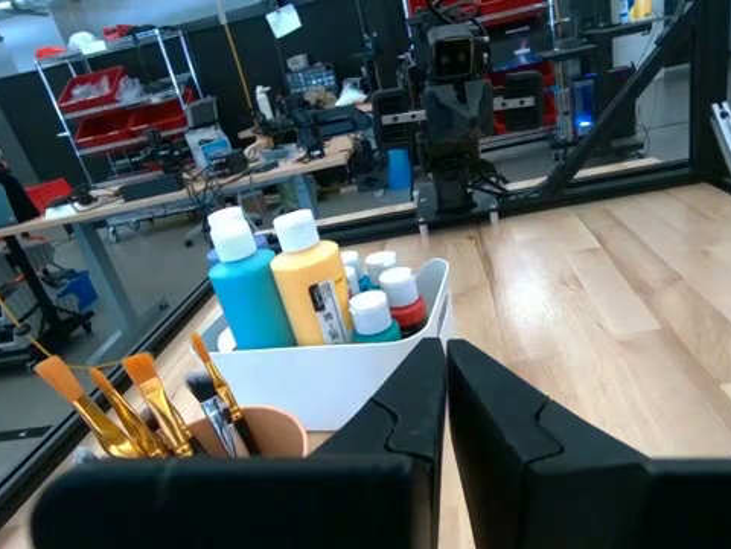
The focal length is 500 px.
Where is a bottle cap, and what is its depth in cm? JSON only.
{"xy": [296, 229], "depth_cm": 33.1}
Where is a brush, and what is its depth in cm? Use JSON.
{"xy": [52, 368], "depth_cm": 17.8}
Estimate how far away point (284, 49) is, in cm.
446.6
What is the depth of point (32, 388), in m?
2.427
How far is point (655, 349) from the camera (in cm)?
39.0
